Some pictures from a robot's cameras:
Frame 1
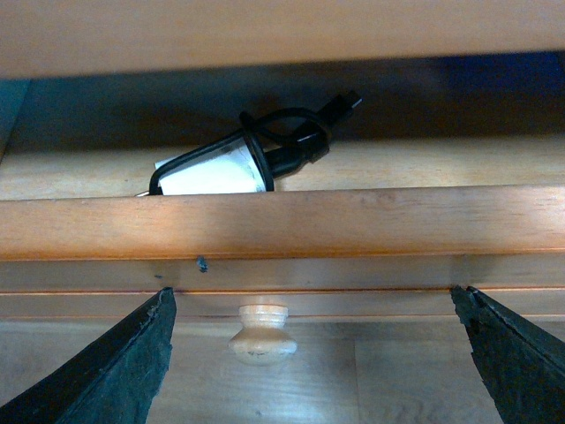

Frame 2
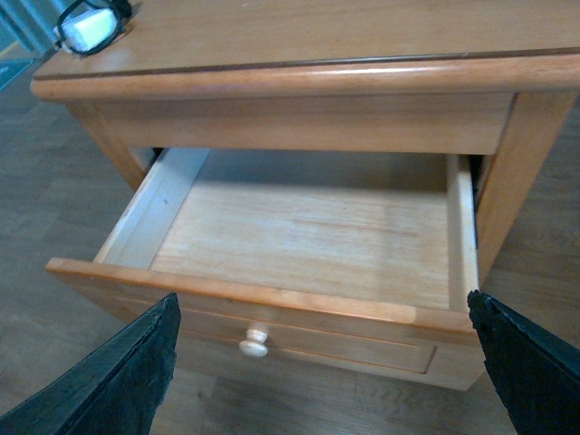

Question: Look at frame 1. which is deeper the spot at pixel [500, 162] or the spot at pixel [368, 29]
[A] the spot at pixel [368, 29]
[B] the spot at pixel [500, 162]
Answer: [B]

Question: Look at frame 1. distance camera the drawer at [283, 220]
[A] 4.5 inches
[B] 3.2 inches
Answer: [B]

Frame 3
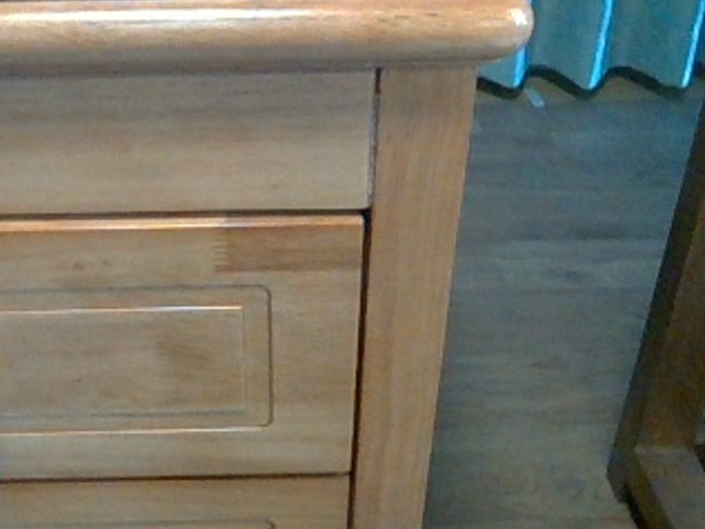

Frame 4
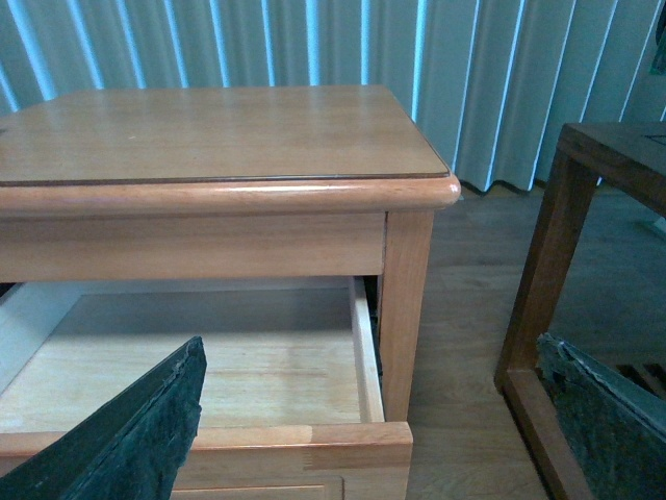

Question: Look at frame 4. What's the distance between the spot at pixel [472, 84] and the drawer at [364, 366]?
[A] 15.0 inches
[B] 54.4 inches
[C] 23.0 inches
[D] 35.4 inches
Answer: [B]

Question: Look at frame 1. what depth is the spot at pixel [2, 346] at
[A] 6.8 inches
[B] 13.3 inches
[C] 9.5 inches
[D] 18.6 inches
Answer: [D]

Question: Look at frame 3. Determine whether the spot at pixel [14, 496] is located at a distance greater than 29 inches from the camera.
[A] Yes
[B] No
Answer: [B]

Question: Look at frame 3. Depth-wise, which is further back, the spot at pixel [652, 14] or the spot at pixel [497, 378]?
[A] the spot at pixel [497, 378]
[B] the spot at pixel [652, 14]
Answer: [B]

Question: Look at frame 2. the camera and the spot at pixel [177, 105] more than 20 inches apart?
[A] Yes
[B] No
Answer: [B]

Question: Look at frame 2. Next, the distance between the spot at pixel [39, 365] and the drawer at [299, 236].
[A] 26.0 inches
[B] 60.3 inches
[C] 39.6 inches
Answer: [A]

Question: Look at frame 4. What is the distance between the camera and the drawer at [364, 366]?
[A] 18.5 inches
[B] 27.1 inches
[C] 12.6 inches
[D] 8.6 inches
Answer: [C]

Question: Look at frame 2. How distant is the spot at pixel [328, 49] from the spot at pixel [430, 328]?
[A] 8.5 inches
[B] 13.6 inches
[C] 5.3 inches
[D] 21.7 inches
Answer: [A]

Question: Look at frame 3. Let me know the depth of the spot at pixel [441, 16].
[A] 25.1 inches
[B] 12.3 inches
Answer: [B]

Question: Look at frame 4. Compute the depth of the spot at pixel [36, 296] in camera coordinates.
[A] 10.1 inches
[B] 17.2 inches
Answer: [B]

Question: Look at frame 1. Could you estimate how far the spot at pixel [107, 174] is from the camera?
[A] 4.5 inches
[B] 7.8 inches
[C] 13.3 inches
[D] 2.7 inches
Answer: [B]

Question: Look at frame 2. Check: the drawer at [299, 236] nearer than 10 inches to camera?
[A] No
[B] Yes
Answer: [A]

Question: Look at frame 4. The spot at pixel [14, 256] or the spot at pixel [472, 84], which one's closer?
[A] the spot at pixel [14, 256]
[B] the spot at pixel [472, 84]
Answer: [A]

